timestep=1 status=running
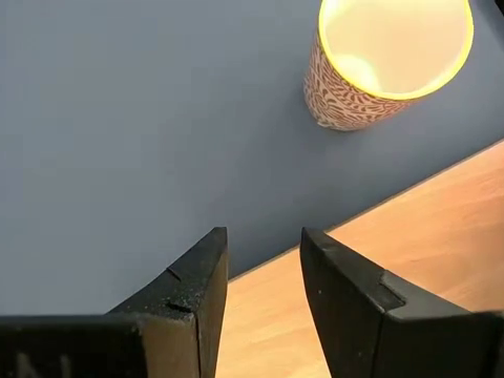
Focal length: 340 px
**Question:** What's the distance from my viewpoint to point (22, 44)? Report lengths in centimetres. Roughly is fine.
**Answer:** 30 centimetres

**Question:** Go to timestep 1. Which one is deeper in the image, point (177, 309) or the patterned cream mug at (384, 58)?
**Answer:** the patterned cream mug at (384, 58)

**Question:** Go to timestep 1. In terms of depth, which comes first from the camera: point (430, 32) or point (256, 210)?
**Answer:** point (430, 32)

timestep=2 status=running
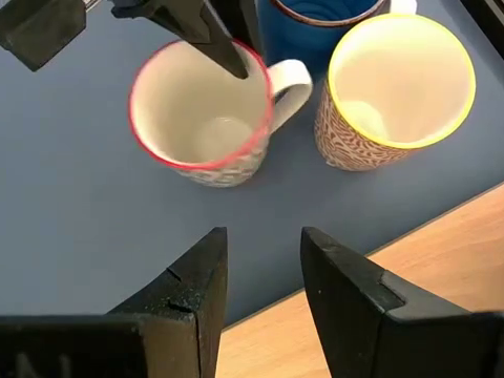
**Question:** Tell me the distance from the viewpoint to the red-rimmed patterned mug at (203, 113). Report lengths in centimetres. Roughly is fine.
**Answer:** 27 centimetres

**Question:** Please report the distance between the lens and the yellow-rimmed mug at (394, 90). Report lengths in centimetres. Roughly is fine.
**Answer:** 26 centimetres

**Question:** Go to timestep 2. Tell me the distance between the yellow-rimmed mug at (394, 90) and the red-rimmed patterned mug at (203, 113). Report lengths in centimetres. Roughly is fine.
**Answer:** 15 centimetres

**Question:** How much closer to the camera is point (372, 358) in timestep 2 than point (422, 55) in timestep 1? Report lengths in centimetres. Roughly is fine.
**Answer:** 17 centimetres

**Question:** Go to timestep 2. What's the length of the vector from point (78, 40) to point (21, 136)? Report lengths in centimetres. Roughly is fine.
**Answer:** 11 centimetres

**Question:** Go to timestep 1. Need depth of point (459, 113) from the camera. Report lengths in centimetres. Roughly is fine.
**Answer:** 30 centimetres

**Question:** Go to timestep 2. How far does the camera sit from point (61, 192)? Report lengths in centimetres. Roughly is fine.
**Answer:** 30 centimetres

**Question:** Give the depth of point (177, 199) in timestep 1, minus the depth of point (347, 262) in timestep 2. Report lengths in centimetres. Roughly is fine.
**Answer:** 20 centimetres

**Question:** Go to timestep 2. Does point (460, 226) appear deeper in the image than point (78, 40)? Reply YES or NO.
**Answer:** NO

